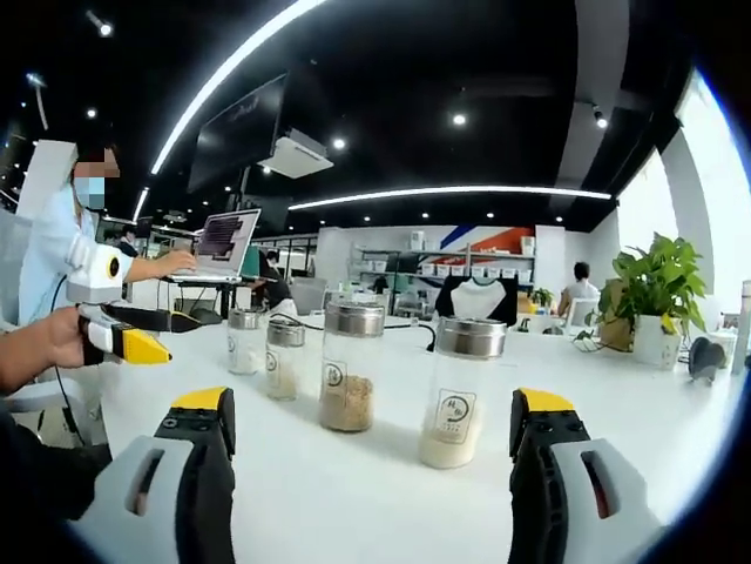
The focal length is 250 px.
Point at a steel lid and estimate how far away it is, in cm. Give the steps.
Pixel: (347, 317)
Opposite edges: (325, 319), (384, 319)
Size in pixels = 384 − 325 = 59 px
Real size ≈ 5.0 cm
Distance from the camera = focal length × real size ÷ size in pixels = 250 × 5.0 ÷ 59 = 21.2 cm
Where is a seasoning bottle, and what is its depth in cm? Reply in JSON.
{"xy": [467, 343], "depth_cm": 15.2}
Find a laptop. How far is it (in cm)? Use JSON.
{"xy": [223, 246], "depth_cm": 76.2}
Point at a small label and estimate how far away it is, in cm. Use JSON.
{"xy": [454, 410], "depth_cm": 14.8}
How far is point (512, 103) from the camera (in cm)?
185.1
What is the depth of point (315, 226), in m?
5.952
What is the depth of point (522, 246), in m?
4.264
